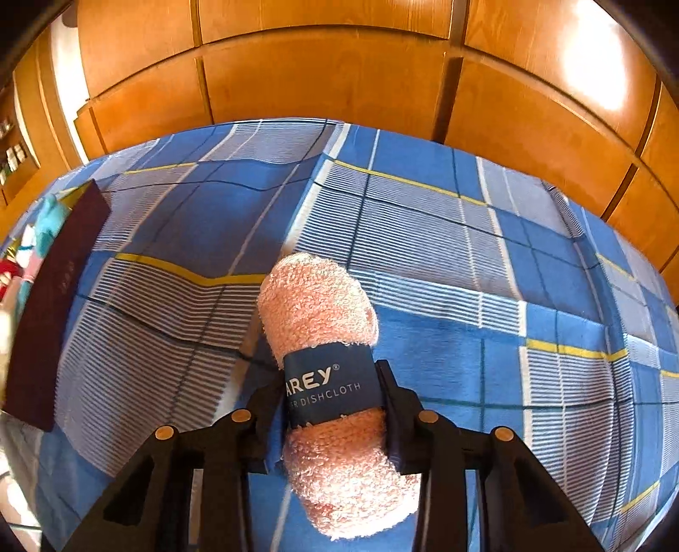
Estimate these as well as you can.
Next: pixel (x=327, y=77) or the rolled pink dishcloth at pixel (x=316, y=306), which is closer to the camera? That's the rolled pink dishcloth at pixel (x=316, y=306).
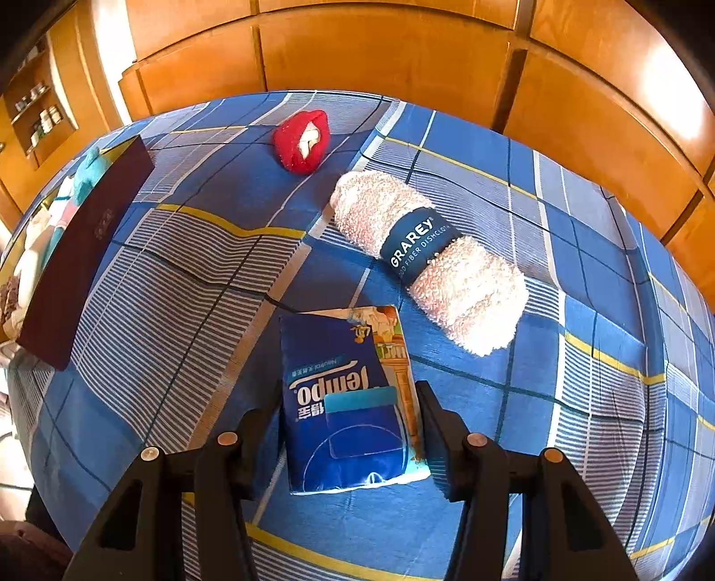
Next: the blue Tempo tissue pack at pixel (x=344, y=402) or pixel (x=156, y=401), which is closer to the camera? That's the blue Tempo tissue pack at pixel (x=344, y=402).
